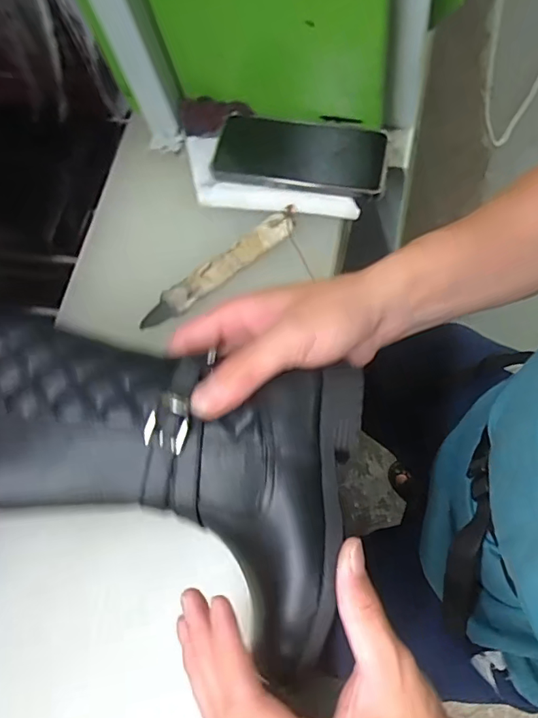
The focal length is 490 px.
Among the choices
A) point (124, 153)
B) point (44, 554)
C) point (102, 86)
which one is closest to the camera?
point (44, 554)

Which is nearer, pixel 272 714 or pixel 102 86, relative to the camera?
pixel 272 714

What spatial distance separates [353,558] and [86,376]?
0.191m

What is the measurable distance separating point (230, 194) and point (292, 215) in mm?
62

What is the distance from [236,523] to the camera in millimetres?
281

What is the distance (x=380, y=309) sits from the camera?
1.048 ft

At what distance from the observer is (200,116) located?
0.525 m

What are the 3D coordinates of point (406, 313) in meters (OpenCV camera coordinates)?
(0.096, -0.030, 0.333)

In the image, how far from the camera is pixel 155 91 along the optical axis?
0.494 m

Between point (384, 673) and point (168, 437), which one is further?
point (168, 437)

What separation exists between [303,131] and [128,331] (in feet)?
0.867

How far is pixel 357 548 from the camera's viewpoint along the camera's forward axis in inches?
9.49

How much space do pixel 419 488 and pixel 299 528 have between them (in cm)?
75.1

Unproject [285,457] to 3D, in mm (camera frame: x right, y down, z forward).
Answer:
(11, 58, 281)

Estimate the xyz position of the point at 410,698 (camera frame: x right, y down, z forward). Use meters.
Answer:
(0.071, 0.171, 0.222)

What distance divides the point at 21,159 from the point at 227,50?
28.5 cm

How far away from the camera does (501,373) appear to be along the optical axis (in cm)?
87.8

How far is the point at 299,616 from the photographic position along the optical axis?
25.6 centimetres

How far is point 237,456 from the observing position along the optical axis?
28.8 centimetres

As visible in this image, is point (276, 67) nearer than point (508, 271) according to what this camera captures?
No

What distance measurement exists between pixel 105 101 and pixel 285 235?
28.4 cm

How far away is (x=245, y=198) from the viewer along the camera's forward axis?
0.492 metres

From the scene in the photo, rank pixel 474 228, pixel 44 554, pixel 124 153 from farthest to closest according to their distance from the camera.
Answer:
pixel 124 153, pixel 44 554, pixel 474 228
